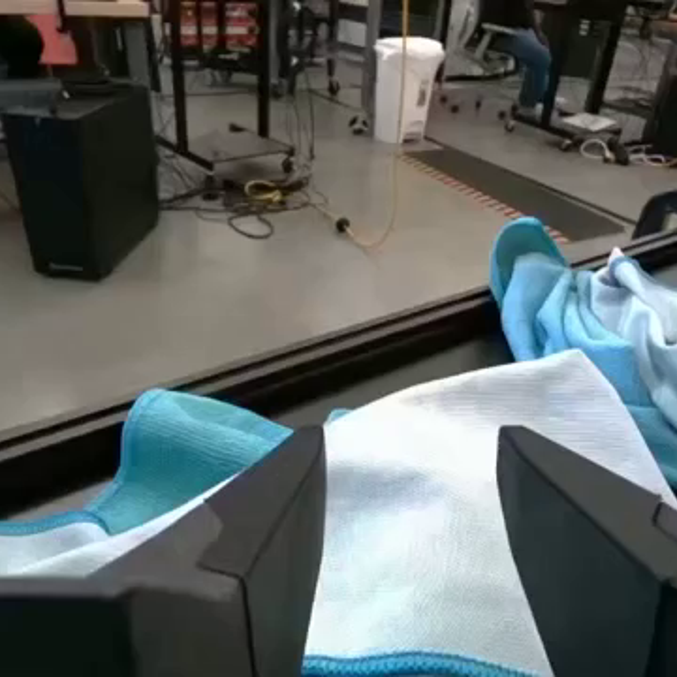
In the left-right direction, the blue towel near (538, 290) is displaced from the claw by 11 cm to the right.
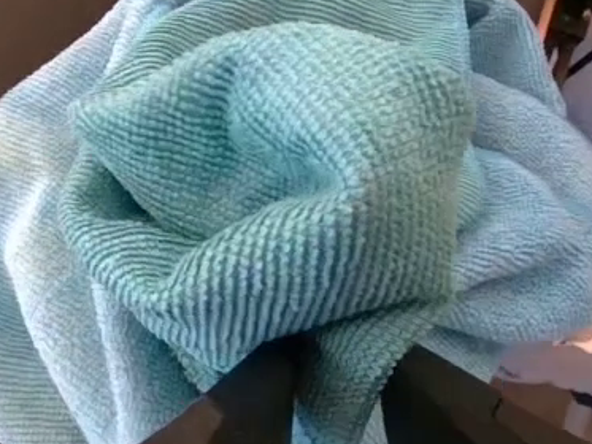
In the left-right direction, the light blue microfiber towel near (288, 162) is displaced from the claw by 1 cm to the left.
